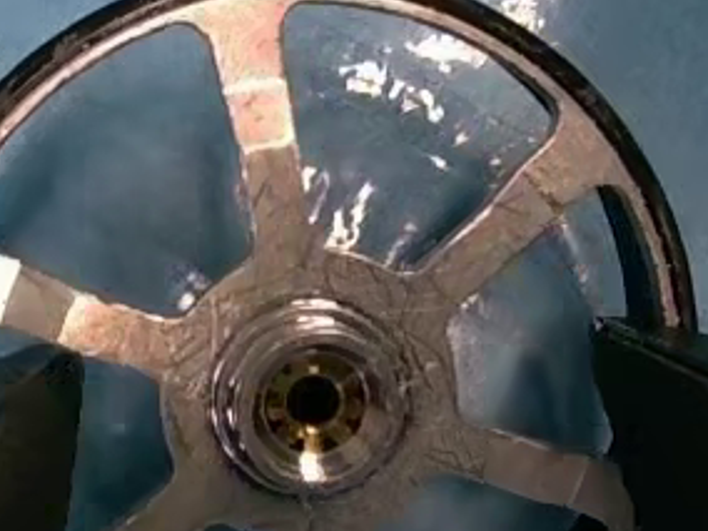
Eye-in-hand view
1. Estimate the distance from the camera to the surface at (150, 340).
9.6 centimetres
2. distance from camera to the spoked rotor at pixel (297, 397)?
9.7 centimetres
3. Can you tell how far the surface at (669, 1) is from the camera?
13.5 centimetres
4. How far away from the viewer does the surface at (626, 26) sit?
13.4 centimetres
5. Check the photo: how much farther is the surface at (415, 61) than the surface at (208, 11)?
3.2 centimetres
